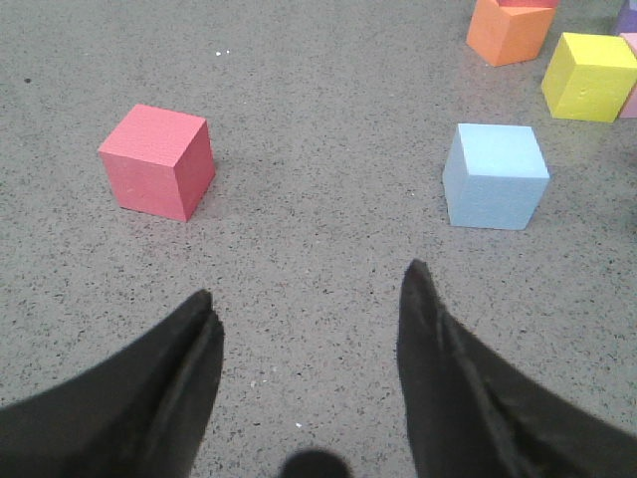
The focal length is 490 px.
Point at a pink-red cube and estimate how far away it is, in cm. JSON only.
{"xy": [155, 154], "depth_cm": 35.6}
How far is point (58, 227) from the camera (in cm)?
38.8
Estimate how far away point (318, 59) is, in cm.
57.0
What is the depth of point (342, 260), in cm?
37.2
